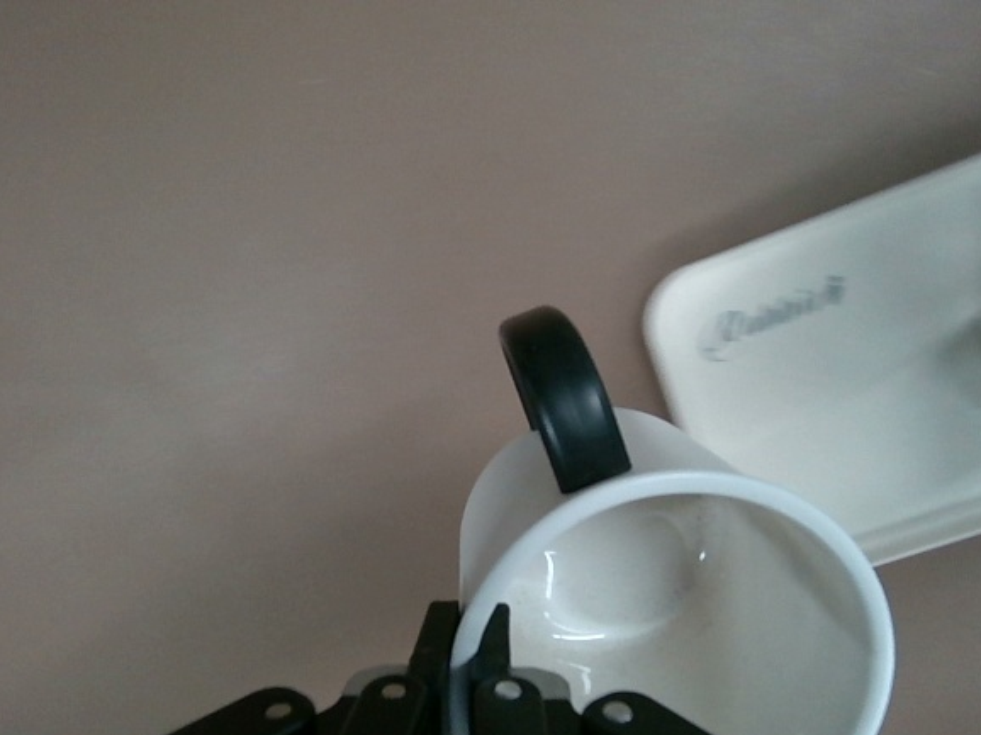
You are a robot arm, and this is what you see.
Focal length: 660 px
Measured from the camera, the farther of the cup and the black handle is the cup.
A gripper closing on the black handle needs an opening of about 1.6 cm.
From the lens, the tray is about 39.5 cm away.
